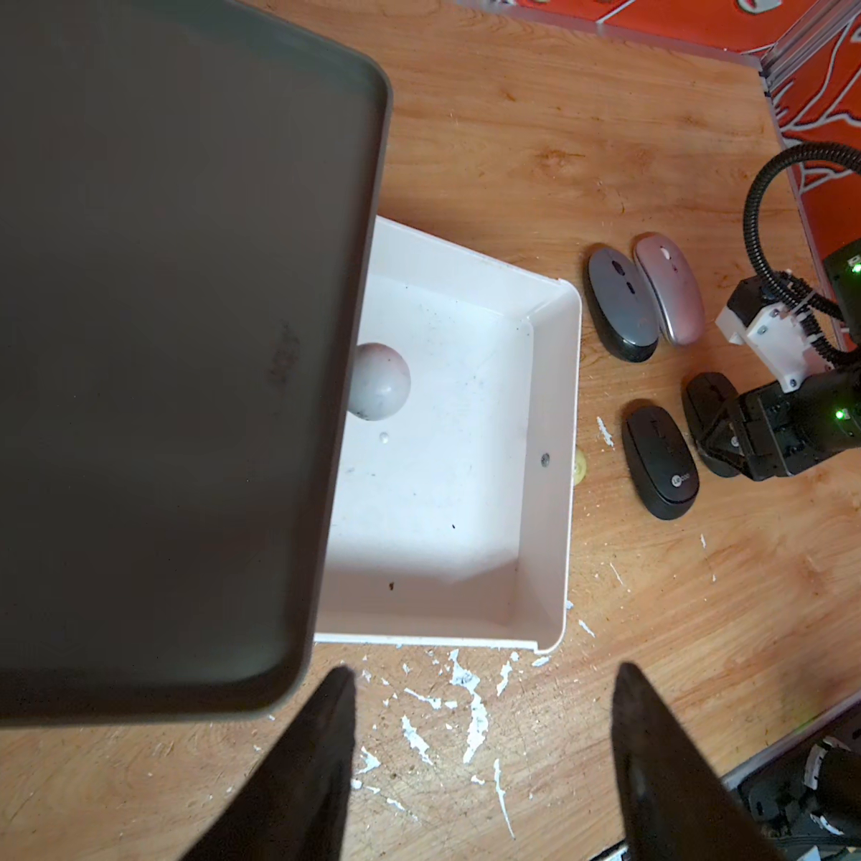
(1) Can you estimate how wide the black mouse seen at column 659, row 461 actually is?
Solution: Approx. 60 mm
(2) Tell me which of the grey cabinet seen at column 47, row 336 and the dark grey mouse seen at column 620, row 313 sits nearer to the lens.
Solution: The grey cabinet
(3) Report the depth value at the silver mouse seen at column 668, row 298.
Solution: Approx. 480 mm
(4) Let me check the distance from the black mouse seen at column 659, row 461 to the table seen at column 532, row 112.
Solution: Approx. 346 mm
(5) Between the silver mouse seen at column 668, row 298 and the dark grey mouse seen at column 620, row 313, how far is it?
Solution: Approx. 69 mm
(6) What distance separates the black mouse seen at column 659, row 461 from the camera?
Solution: Approx. 432 mm
